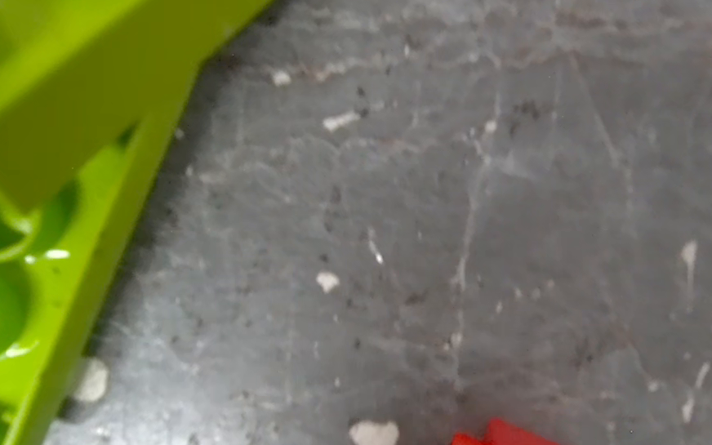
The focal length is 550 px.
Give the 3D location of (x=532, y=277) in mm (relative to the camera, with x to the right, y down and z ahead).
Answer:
(32, 9, 94)

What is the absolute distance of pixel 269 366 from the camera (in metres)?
0.097

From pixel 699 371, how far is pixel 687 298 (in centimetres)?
1.3

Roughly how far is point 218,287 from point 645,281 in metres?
0.076

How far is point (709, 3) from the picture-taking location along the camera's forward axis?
0.095 m

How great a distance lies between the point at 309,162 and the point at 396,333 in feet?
0.104

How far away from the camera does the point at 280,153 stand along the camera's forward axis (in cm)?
9.9

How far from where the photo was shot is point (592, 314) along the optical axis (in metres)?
0.093

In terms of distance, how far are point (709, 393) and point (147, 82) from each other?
0.104 m

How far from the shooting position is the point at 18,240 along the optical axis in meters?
0.093

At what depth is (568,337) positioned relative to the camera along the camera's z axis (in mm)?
93

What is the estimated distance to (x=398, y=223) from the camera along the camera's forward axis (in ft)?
0.317

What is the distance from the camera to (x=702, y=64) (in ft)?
0.309

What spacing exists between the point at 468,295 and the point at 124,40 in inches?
2.39

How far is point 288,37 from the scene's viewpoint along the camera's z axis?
0.100 metres

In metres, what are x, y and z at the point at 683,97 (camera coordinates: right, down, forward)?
(0.060, -0.021, 0.094)

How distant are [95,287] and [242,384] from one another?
0.027m

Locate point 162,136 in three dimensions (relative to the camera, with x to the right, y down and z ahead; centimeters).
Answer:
(-2.9, -1.2, 9.1)
